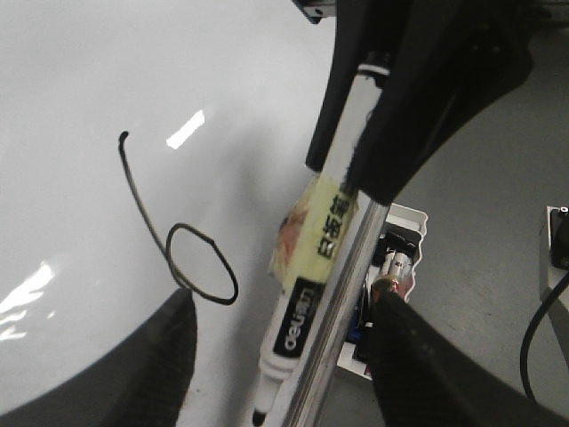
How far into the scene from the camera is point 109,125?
8.56 inches

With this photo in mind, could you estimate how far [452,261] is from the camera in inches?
55.23

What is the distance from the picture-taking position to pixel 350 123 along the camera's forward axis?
0.495ft

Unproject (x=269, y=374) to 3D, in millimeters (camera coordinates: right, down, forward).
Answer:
(-5, 62, 154)

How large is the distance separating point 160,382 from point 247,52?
0.847ft

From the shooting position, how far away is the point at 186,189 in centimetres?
23.7

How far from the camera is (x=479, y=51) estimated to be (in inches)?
5.98

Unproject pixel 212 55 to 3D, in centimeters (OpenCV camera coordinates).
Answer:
(-4.6, -8.9, 28.0)

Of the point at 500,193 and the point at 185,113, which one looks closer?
the point at 185,113

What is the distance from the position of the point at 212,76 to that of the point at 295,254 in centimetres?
16.2

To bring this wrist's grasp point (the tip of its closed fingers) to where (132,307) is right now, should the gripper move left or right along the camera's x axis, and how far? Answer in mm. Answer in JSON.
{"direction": "left", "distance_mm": 69}

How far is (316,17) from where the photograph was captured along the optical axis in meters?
0.240

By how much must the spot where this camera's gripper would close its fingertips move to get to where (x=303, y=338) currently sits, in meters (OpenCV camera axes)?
(0.007, 0.017, 0.038)

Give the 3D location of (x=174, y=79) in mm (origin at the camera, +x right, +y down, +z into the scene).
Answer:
(-64, -67, 253)

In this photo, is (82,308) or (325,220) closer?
(325,220)

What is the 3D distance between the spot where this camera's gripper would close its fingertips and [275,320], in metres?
0.040

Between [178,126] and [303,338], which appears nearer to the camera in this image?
[303,338]

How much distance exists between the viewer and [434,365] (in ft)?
0.259

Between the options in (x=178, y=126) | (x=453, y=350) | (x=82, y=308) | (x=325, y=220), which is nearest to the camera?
(x=453, y=350)

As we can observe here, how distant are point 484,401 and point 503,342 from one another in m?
1.373

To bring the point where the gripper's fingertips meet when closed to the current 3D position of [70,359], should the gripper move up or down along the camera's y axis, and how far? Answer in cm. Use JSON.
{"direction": "down", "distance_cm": 3.2}

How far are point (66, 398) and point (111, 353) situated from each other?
14 millimetres

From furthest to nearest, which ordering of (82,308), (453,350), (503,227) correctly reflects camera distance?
(503,227) > (82,308) > (453,350)

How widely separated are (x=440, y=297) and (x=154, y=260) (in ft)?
4.109

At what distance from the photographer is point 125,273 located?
0.202 meters

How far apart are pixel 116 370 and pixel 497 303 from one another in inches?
57.00

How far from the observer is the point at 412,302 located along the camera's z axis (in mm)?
1291
